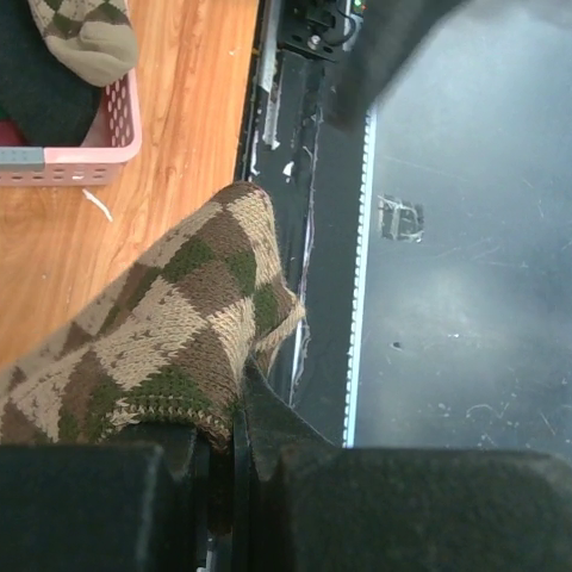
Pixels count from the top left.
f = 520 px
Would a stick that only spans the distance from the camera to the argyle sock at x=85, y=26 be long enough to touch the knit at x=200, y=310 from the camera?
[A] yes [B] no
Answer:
[A] yes
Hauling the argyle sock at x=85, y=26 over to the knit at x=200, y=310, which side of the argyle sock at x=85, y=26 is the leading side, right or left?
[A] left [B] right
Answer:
[B] right
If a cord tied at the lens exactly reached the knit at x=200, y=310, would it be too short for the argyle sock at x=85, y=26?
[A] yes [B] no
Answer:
[A] yes
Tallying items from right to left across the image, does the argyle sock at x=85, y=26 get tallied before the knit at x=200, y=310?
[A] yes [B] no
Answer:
[B] no
